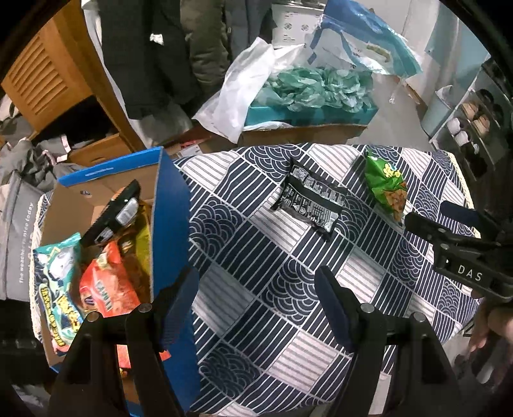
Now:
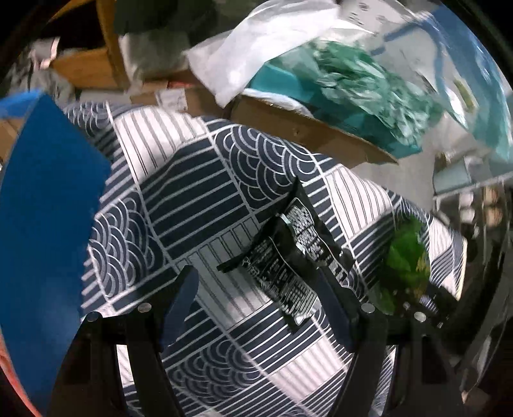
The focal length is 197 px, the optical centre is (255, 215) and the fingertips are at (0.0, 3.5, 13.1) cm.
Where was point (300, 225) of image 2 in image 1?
[302, 176]
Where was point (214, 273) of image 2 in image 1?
[269, 218]
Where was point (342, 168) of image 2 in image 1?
[316, 145]
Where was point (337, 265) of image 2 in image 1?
[335, 192]
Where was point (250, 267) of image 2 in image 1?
[285, 200]
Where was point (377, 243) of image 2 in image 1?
[360, 177]
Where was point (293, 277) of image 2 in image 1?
[311, 202]
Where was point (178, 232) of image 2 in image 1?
[245, 203]
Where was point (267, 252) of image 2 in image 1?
[290, 191]
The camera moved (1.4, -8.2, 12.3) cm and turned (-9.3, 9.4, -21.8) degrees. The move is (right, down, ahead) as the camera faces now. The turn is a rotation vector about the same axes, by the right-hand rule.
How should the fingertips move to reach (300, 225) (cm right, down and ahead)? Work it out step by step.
Match in image 1: (302, 176)
Lens distortion: small
With the camera's turn undone = (302, 176) rotated by (9.3, -9.4, 21.8) degrees = (288, 159)
Disparity in y = 159 - 225 = -66 px
Pixels from centre = 159 - 215 = -56 px
Depth = (focal length * move down - pixels from centre * move ahead) / disparity = (197 * (-8.2) - (-56) * 12.3) / (-66) = (-1615.4 - (-688.8)) / (-66) = -926.6 / (-66) = 14.0 cm
Right of the camera = (x - centre x) * depth / focal length = (300 - 255) * 14.0 / 197 = 3.2 cm
Down from the camera = (y - centre y) * depth / focal length = (225 - 215) * 14.0 / 197 = 0.7 cm
Offset = (right, down, depth) - fingertips = (3.2, 0.7, 14.0) - (0.0, 3.5, 13.1) = (3.2, -2.8, 0.9) cm
Between the fingers? no
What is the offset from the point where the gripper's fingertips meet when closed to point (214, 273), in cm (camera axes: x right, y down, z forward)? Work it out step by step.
Match in image 1: (269, 218)
Lens distortion: small
With the camera's turn undone = (269, 218) rotated by (9.3, -9.4, 21.8) degrees = (241, 185)
Disparity in y = 185 - 273 = -88 px
Pixels from centre = 185 - 215 = -30 px
Depth = (focal length * move down - pixels from centre * move ahead) / disparity = (197 * (-8.2) - (-30) * 12.3) / (-88) = (-1615.4 - (-369)) / (-88) = -1246.4 / (-88) = 14.2 cm
Right of the camera: about -3.1 cm
Down from the camera: about 4.3 cm
Offset = (right, down, depth) - fingertips = (-3.1, 4.3, 14.2) - (0.0, 3.5, 13.1) = (-3.1, 0.8, 1.1) cm
Between the fingers? maybe
